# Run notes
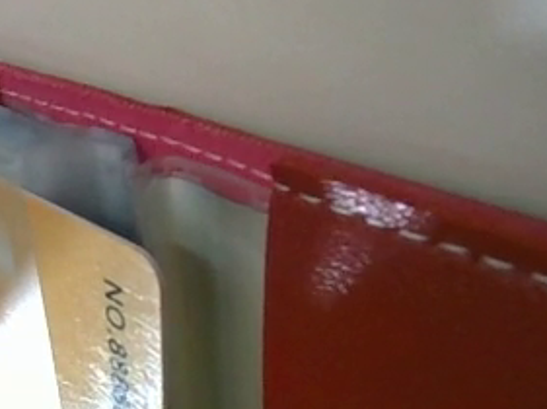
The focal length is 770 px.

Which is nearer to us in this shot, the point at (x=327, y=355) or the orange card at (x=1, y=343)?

the point at (x=327, y=355)

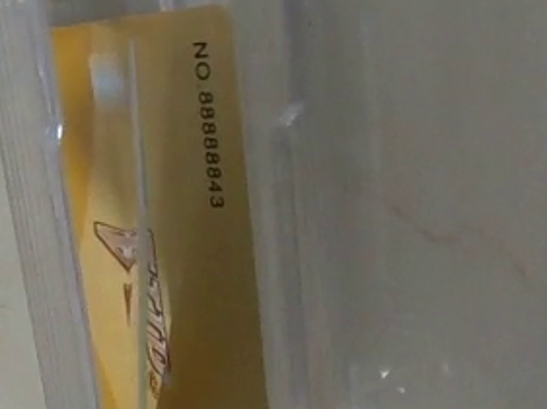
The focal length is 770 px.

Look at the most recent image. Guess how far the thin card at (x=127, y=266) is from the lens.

113mm

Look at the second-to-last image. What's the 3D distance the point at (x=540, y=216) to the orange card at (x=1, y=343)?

71mm

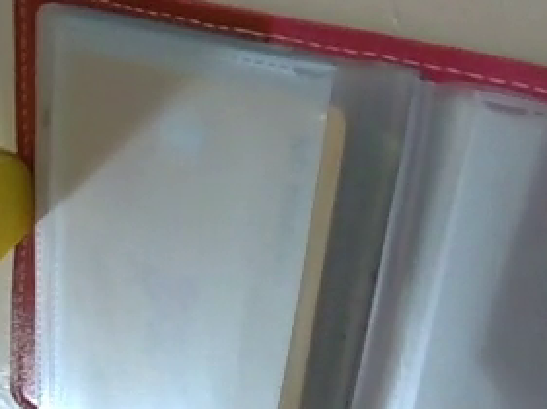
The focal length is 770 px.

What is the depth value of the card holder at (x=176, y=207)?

137mm

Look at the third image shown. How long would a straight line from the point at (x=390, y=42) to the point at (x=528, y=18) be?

18mm

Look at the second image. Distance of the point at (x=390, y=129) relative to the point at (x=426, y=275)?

32mm

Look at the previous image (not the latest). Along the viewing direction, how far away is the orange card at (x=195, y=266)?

109mm

